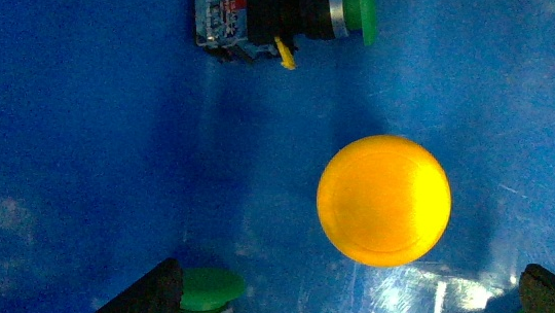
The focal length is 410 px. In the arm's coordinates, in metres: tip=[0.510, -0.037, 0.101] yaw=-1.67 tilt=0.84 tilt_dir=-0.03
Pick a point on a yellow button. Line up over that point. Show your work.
Yellow button: pixel (383, 201)
Where the gripper would land: (338, 292)
Error right in the picture ≈ 0.011 m
Error up in the picture ≈ 0.019 m
Picture right, in the arm's axes = (cos(yaw), sin(yaw)) = (cos(-1.67), sin(-1.67)) = (-0.099, -0.995)
Picture up, in the arm's axes = (-sin(yaw), cos(yaw)) = (0.995, -0.099)
Move = error right × picture right + error up × picture up = 0.011 × (-0.099, -0.995) + 0.019 × (0.995, -0.099) = (0.018, -0.013) m
New position = tip + move = (0.510, -0.037) + (0.018, -0.013) = (0.528, -0.050) m
Distance to move = √(0.018² + (-0.013)²) = 0.022 m
Already lined up (within 0.02 m)? 0.022 ≥ 0.02, so no
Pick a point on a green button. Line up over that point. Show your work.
Green button: pixel (288, 7)
Where the gripper would land: (338, 292)
Error right in the picture ≈ -0.021 m
Error up in the picture ≈ 0.107 m
Picture right, in the arm's axes = (cos(yaw), sin(yaw)) = (cos(-1.67), sin(-1.67)) = (-0.099, -0.995)
Picture up, in the arm's axes = (-sin(yaw), cos(yaw)) = (0.995, -0.099)
Move = error right × picture right + error up × picture up = -0.021 × (-0.099, -0.995) + 0.107 × (0.995, -0.099) = (0.109, 0.010) m
New position = tip + move = (0.510, -0.037) + (0.109, 0.010) = (0.619, -0.027) m
Distance to move = √(0.109² + 0.010²) = 0.109 m
Already lined up (within 0.02 m)? 0.109 ≥ 0.02, so no
